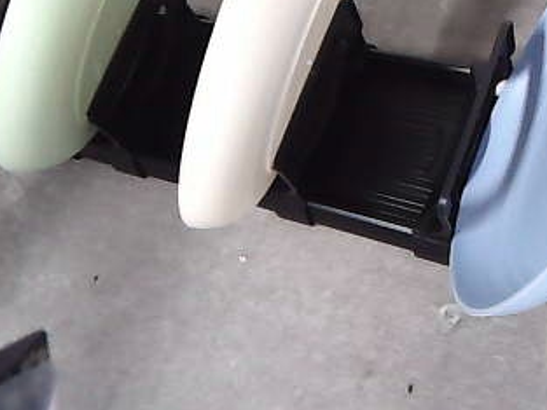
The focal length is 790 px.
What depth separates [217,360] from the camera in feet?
1.50

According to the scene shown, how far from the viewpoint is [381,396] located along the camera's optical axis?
416 millimetres

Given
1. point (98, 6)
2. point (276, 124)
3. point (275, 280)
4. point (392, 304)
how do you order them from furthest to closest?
1. point (275, 280)
2. point (392, 304)
3. point (98, 6)
4. point (276, 124)

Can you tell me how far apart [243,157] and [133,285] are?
18.7 cm

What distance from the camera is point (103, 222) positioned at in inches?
20.63

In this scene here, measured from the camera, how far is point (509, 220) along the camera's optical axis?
39.8 centimetres

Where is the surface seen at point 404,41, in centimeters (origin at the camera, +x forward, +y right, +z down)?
(49.3, 8.3, -10.4)

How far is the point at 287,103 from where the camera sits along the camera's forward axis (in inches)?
14.15

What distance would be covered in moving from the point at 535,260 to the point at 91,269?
288mm

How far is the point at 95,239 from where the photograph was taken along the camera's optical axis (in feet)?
1.71

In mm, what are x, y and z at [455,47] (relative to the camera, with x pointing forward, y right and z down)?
(479, 112, -97)

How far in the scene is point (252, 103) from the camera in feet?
1.05

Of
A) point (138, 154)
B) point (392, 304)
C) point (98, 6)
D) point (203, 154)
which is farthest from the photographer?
point (138, 154)

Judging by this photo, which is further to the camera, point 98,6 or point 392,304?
point 392,304

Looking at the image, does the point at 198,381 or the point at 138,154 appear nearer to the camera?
the point at 198,381

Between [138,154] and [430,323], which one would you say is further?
[138,154]

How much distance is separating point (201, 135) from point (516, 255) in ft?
0.53

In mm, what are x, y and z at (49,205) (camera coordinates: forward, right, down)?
(547, -153, 0)

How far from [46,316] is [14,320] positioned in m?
0.02

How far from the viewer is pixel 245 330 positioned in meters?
0.46

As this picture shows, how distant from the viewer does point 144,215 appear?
51.5 centimetres

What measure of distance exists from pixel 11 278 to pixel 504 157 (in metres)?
0.33

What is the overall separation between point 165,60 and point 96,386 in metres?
0.21
